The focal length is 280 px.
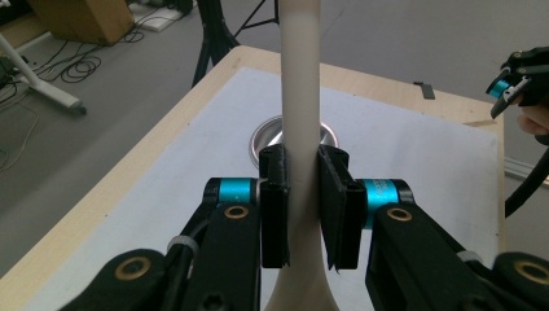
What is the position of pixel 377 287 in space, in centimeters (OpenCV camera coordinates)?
(2.6, 3.4, 7.2)

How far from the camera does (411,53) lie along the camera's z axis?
1.69 m

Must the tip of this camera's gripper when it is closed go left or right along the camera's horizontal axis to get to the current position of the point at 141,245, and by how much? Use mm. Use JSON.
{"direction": "left", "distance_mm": 190}

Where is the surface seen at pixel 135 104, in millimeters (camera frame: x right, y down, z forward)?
(-764, -279, 1534)

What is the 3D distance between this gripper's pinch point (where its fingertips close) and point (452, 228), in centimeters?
35.8

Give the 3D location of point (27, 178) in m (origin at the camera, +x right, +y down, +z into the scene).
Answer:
(-1.123, 0.104, 1.268)

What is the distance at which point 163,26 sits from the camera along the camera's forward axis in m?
2.01

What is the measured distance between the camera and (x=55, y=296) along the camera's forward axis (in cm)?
34.4

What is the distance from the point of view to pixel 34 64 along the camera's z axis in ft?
6.01

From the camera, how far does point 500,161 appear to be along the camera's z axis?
43.9cm

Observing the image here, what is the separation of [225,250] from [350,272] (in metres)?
0.33

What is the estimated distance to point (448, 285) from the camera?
48 millimetres

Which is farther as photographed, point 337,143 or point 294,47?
point 337,143

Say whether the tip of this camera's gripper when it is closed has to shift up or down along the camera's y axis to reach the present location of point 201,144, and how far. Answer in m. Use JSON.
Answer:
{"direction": "up", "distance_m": 0.026}

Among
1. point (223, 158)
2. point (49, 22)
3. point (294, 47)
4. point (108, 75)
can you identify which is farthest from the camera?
point (49, 22)

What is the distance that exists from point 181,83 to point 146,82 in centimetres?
21.9

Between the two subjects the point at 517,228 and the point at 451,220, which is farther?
the point at 517,228

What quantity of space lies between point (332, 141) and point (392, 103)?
179mm

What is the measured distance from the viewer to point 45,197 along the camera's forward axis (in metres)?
1.20

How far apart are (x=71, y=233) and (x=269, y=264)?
0.44 metres

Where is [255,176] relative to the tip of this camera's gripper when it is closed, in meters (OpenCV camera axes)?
(-0.039, 0.026, 0.323)

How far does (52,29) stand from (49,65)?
13.25 inches

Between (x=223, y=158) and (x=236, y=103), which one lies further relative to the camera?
(x=236, y=103)

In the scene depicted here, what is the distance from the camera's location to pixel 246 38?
73.43 inches

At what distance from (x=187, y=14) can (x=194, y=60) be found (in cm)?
62.1

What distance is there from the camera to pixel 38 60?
73.16 inches

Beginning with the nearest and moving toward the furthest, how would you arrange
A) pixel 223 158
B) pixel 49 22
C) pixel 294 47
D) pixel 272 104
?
pixel 294 47, pixel 223 158, pixel 272 104, pixel 49 22
